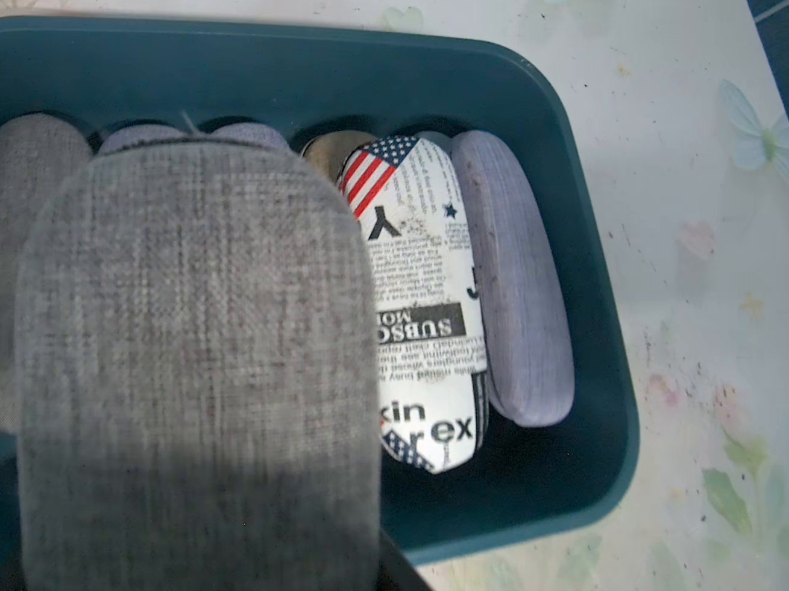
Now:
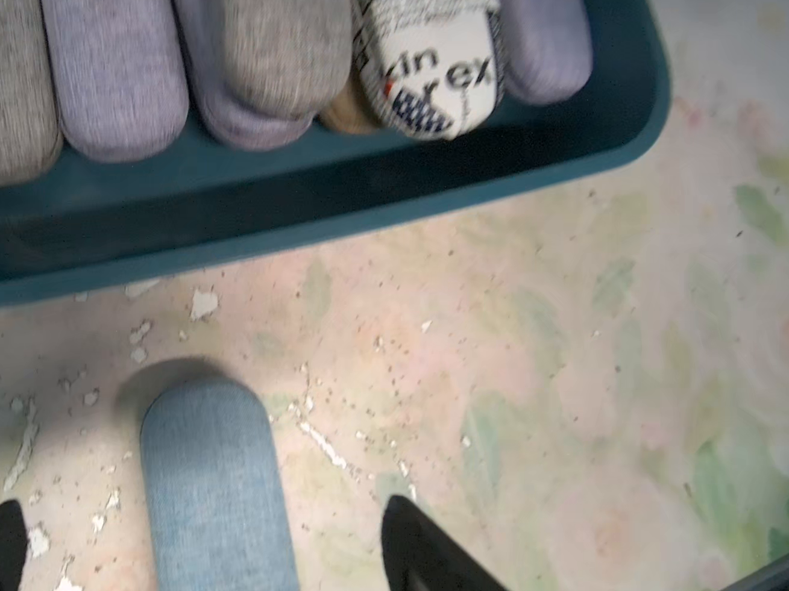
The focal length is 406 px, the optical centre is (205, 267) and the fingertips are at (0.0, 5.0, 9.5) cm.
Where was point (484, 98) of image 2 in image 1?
[464, 449]
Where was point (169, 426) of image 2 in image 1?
out of view
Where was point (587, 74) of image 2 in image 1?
[568, 409]
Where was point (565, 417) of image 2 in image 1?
out of view
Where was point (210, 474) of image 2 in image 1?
out of view
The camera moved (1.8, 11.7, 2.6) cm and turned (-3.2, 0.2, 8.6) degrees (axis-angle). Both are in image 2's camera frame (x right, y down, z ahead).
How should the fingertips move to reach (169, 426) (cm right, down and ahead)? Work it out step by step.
Same point in image 1: out of view, so can't triangulate
Estimated depth ≈ 17.6 cm
Right of the camera ≈ -1.5 cm
Down from the camera ≈ 6.4 cm
Offset = (right, down, depth) - fingertips = (-1.5, 6.4, 17.6) - (0.0, 5.0, 9.5) = (-1.5, 1.4, 8.1) cm
Between the fingers? no
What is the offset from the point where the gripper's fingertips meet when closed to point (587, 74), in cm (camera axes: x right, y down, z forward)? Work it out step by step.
Same point in image 1: (568, 409)
Lens distortion: small, but non-square pixels can throw off triangulation
Estimated depth ≈ 19.4 cm
Right of the camera ≈ 18.3 cm
Down from the camera ≈ -8.7 cm
Offset = (right, down, depth) - fingertips = (18.3, -8.7, 19.4) - (0.0, 5.0, 9.5) = (18.3, -13.7, 9.9) cm
Between the fingers? no
